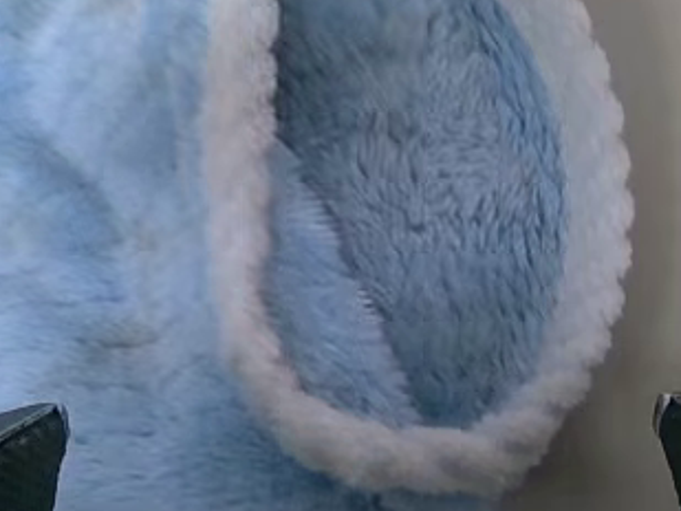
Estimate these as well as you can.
| the surface at (177, 29) depth from viewpoint (mm) | 133 |
| depth at the surface at (430, 368) (mm) | 115 |
| the surface at (523, 463) camera range (mm) | 106 |
| point-to-point distance the surface at (571, 322)–the surface at (523, 463) (mm) | 19 |
| depth reading for the surface at (627, 496) (mm) | 105 |
| the surface at (360, 223) camera depth (mm) | 123 |
| the surface at (571, 322) depth (mm) | 111 |
| the surface at (177, 29) / the surface at (430, 368) distance (mm) | 63 |
